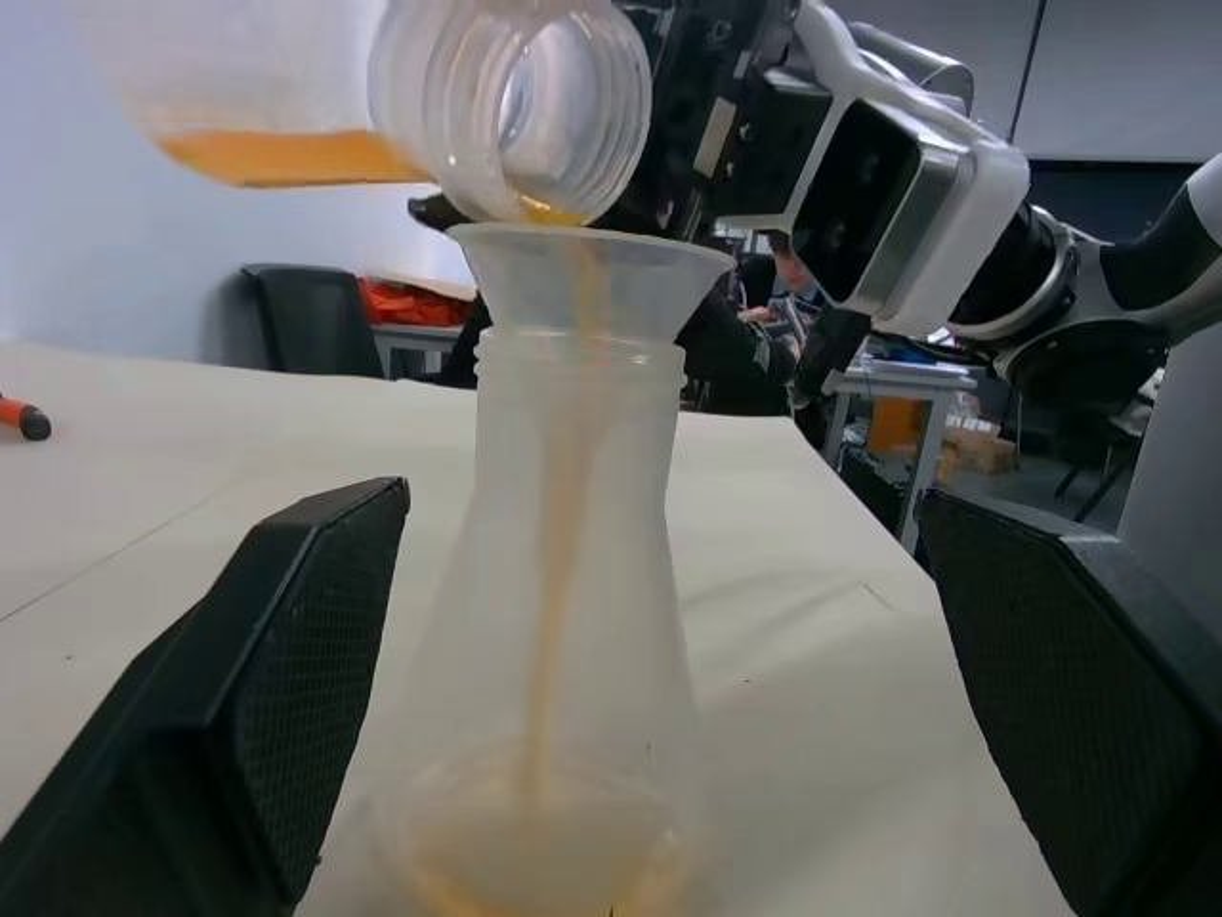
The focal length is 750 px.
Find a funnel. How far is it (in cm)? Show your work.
Pixel: (592, 281)
Edge pixels: (472, 271), (706, 293)
Size in pixels = sqrt((706 - 472)^2 + (293 - 271)^2) = 235 px
Real size: about 4.4 cm
Depth = focal length * real size / size in pixels = 750 * 4.4 / 235 = 14.0 cm
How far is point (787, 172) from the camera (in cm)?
19.0
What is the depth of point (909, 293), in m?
0.184
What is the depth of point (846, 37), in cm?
18.6
